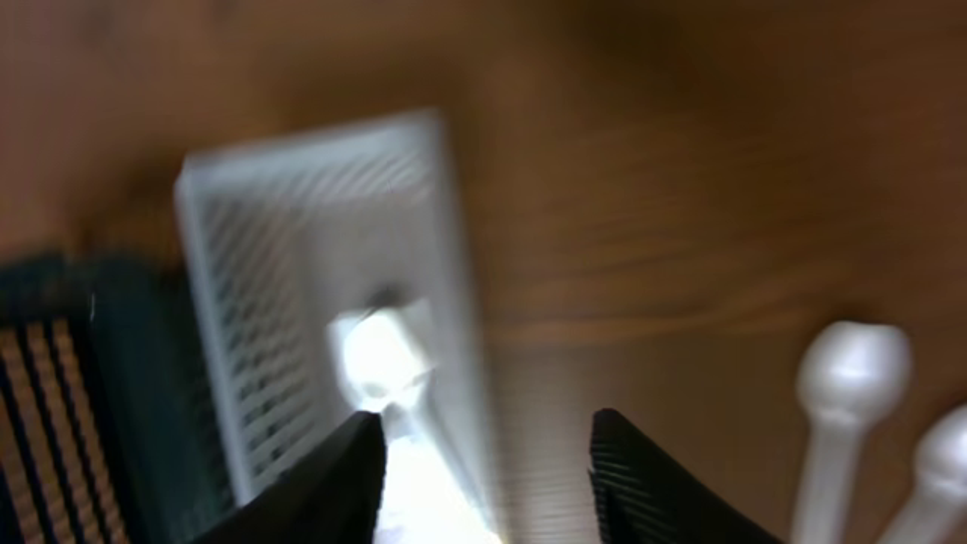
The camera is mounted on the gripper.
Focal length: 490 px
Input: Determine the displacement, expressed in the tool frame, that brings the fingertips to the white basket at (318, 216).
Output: 4.3 inches left, 1.3 inches down, 9.5 inches forward
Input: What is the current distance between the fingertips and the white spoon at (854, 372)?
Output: approx. 12.2 inches
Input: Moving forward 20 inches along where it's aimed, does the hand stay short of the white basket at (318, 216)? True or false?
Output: false
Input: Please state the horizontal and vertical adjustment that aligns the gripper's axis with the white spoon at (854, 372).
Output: 9.1 inches right, 4.4 inches down
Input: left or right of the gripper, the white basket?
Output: left
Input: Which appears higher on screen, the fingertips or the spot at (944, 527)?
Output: the fingertips
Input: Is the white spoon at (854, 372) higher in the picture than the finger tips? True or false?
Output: true
